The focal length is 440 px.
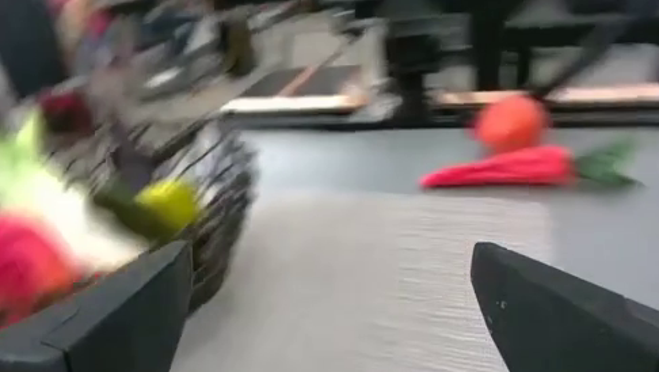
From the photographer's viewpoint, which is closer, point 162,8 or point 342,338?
point 342,338

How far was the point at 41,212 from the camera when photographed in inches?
14.52

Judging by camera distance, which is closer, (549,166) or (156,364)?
(156,364)

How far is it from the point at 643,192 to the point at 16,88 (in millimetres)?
4567

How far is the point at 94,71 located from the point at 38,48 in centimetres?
50.7

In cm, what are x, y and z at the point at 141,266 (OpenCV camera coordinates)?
(-3.8, 1.6, 8.5)

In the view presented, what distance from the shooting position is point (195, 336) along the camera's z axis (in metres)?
0.343

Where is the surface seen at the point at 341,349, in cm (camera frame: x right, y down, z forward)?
(0.8, 11.7, 31.8)

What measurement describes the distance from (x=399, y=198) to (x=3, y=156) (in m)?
0.399

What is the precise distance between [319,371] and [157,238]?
0.606 feet

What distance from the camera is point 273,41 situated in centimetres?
477.6

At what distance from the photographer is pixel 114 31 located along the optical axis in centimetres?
384.5

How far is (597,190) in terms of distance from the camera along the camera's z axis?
0.451 m

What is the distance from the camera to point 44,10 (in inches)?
145.91

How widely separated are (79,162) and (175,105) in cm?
351.0

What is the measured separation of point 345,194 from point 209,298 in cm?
20.8

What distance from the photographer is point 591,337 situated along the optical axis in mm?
73

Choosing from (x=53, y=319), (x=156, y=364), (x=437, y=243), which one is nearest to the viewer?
(x=53, y=319)

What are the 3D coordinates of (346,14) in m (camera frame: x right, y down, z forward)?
(0.040, -0.427, 1.096)

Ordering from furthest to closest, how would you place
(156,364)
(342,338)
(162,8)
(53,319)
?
(162,8) → (342,338) → (156,364) → (53,319)

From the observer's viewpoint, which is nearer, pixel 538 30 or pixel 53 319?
pixel 53 319

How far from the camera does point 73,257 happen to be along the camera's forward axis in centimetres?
34.7

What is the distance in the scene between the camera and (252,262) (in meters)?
0.418
